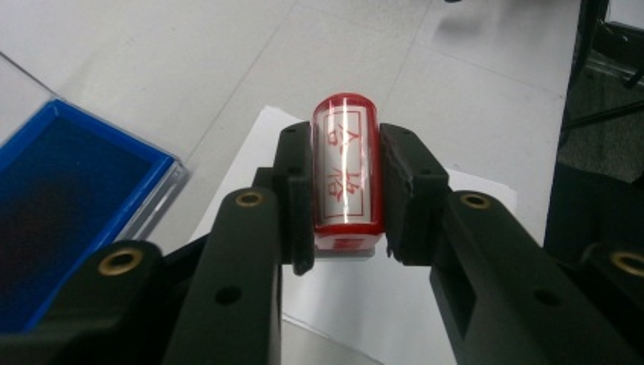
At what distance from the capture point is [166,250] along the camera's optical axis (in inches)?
6.68

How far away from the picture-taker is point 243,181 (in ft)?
0.609

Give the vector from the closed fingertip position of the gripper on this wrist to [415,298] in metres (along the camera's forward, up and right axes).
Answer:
(0.056, -0.062, 0.042)

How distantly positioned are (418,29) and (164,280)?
9.46 inches

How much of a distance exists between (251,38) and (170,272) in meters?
0.200

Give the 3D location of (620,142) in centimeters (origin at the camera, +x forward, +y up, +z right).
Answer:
(102.1, 12.6, 93.1)

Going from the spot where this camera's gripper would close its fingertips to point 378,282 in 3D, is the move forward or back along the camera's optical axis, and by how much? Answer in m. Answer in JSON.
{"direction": "forward", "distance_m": 0.058}

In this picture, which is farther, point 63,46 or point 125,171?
point 63,46

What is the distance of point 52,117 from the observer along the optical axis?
0.595ft

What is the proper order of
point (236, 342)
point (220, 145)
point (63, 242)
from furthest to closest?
point (220, 145) > point (63, 242) > point (236, 342)

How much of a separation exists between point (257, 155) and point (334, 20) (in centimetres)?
12.2

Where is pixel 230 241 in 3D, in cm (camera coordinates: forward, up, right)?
(6.6, -1.2, -1.8)

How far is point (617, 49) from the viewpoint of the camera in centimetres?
62.4

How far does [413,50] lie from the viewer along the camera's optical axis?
0.757 feet

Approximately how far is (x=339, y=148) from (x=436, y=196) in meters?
0.033

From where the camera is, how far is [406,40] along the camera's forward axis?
0.234 metres

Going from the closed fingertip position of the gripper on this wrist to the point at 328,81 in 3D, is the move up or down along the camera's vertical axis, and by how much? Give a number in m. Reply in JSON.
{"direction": "up", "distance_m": 0.062}

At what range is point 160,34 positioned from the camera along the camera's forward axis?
0.229 metres

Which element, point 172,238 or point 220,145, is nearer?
point 172,238

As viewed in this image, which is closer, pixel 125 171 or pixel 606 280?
pixel 606 280

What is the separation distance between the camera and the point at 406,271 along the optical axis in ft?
0.553

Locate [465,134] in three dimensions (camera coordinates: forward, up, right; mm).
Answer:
(204, 30, 89)

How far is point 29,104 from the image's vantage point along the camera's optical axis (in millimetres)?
202

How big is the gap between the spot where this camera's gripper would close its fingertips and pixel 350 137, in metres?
0.011

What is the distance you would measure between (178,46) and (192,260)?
0.198 meters

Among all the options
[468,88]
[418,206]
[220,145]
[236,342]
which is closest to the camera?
[236,342]

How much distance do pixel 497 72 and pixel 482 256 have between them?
0.680 ft
